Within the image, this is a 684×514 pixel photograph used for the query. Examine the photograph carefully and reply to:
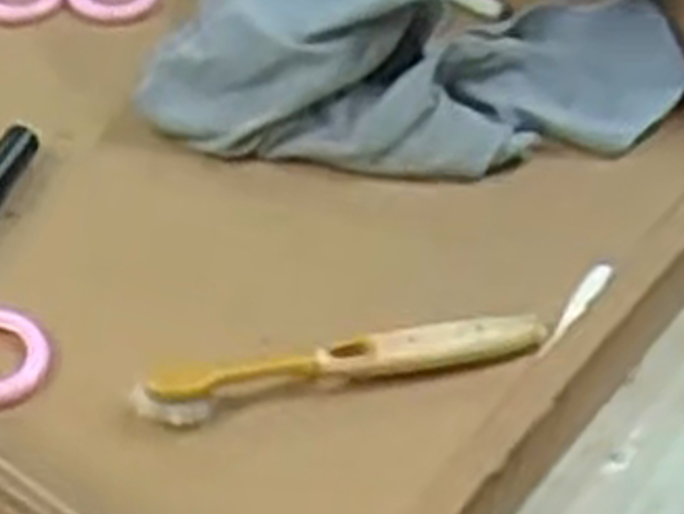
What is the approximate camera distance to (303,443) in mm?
491

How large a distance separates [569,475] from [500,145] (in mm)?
140

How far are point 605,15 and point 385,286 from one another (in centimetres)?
15.4

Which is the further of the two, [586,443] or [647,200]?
[647,200]

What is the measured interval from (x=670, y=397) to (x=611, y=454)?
1.44 inches

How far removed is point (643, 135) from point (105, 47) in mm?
213

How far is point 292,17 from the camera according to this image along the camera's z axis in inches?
22.47

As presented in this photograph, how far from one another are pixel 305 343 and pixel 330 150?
8.5cm

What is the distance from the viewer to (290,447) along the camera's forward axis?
0.49 meters

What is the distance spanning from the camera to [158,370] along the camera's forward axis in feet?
1.60

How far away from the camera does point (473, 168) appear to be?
23.06 inches

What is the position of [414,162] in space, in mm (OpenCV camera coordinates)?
(26, -35, 580)

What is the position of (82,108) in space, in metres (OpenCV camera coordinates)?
(-0.099, -0.057, 0.592)

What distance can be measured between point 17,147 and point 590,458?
22.1 cm

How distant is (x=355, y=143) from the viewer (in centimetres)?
57.8

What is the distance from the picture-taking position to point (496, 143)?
23.33 inches

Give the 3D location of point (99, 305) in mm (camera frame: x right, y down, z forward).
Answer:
(-80, 16, 513)

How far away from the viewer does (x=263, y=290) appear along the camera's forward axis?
537 millimetres

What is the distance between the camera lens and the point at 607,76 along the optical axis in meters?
0.62
